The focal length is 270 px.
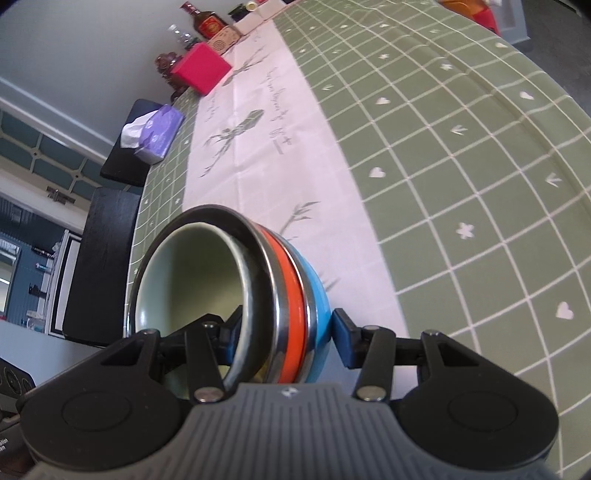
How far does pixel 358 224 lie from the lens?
254mm

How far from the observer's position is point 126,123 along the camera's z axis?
32.20 inches

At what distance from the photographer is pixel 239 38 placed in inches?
30.06

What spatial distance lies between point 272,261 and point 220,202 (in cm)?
31.8

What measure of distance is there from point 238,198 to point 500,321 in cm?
34.5

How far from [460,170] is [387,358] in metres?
0.207

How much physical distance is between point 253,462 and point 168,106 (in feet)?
2.729

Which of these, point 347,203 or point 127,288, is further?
point 127,288

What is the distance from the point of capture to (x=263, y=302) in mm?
108

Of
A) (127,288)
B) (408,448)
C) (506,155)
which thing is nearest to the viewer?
(408,448)

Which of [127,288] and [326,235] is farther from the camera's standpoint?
[127,288]

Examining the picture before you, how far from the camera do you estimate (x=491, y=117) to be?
7.77 inches

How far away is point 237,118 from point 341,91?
229mm

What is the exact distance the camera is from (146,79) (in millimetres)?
893

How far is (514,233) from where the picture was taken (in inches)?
6.42

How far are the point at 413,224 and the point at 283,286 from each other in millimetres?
157

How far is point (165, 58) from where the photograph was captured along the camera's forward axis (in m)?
0.757

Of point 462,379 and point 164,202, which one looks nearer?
point 462,379

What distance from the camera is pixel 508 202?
172 millimetres

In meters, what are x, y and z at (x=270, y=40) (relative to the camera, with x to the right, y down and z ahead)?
(-0.053, -0.553, 0.584)

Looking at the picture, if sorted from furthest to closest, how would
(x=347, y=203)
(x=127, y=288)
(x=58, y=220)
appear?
(x=58, y=220)
(x=127, y=288)
(x=347, y=203)

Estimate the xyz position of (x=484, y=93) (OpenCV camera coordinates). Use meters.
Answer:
(0.208, -0.166, 0.207)

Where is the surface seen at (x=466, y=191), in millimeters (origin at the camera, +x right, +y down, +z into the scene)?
(150, -48, 198)
